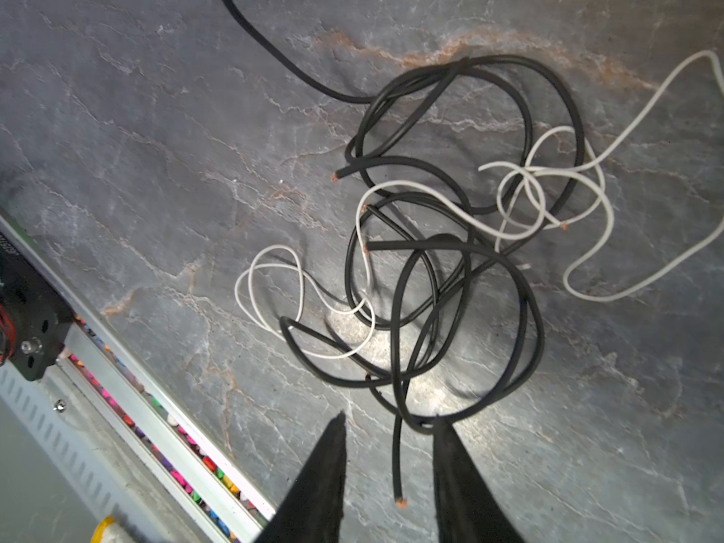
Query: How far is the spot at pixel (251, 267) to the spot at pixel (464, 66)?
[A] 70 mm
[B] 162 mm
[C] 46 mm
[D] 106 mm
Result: B
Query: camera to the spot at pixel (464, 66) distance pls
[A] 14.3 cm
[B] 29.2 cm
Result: A
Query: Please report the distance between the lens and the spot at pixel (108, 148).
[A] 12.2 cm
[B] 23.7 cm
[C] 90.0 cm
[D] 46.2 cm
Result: B
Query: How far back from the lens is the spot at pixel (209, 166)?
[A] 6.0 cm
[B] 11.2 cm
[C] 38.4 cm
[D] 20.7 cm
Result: D
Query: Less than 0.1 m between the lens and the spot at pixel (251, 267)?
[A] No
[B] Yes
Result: A
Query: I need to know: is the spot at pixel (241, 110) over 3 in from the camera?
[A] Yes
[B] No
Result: A
